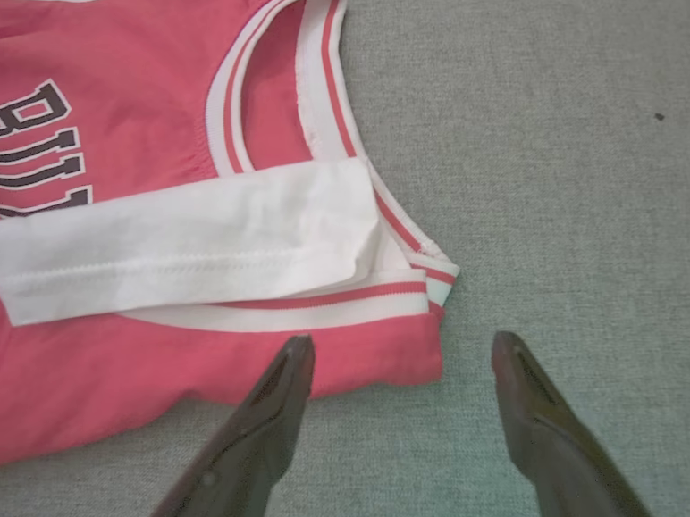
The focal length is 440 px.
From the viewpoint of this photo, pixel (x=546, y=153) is 18.3 cm away.
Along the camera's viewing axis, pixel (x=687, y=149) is 17.5 cm out.
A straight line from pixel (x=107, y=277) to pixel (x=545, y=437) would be 15.2 cm long.
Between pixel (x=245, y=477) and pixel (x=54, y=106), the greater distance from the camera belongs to pixel (x=54, y=106).
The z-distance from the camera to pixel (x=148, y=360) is 15.8 cm.
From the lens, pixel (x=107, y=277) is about 16.4 cm away.
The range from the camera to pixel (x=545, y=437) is 7.0 cm.
